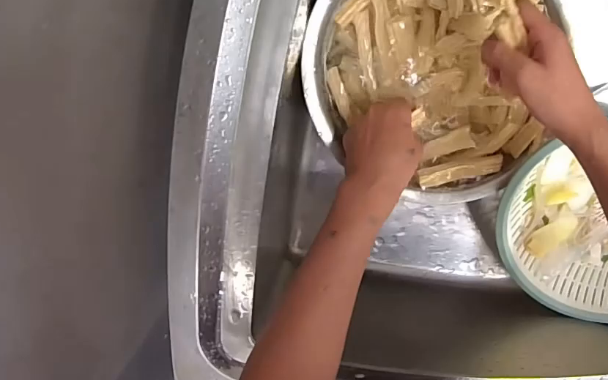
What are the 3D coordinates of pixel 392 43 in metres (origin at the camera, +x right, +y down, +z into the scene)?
(0.085, -0.142, 0.415)

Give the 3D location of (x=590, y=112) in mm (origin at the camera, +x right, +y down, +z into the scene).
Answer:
(198, -48, 263)

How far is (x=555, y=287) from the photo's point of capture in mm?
488

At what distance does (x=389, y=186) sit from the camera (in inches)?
14.23

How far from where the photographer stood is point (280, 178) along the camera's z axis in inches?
20.42

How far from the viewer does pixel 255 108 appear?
1.054ft

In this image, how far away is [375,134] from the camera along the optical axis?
381 millimetres

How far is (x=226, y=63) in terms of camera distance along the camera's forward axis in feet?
1.005

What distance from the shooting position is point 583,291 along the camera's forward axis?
484 mm

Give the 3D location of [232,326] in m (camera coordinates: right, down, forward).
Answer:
(-0.068, 0.124, 0.390)

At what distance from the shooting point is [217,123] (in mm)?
321

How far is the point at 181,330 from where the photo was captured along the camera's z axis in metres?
0.389
